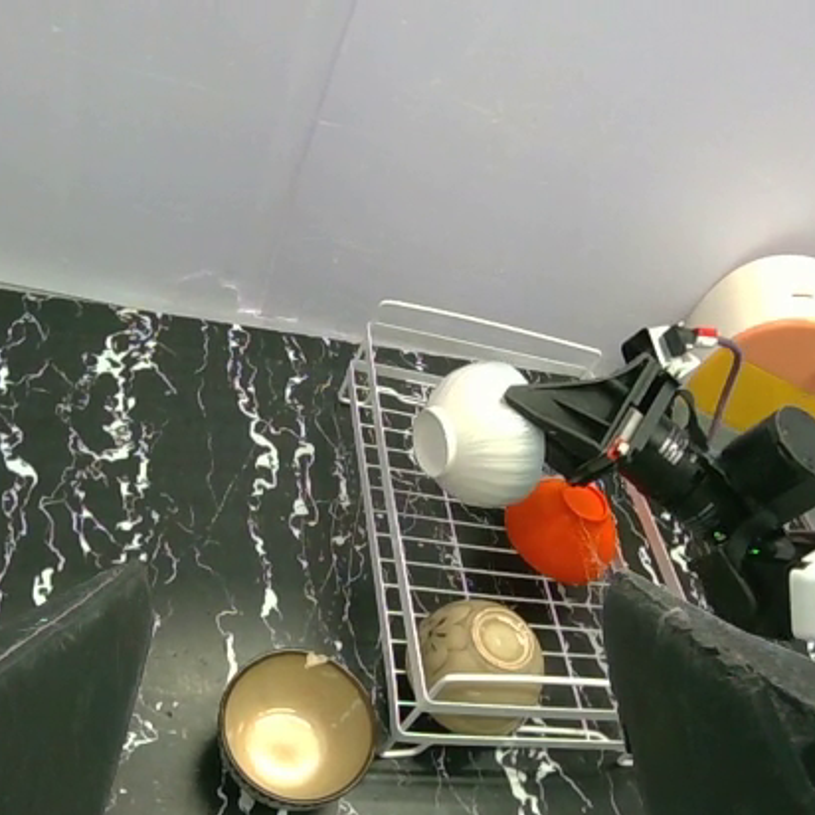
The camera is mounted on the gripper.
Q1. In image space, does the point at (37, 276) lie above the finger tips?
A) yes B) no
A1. A)

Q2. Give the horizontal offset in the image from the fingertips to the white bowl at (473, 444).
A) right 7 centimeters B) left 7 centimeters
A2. A)

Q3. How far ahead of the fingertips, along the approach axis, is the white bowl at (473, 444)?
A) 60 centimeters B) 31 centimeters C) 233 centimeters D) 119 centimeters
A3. B)

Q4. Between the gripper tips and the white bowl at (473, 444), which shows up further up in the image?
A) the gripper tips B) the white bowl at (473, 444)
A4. B)

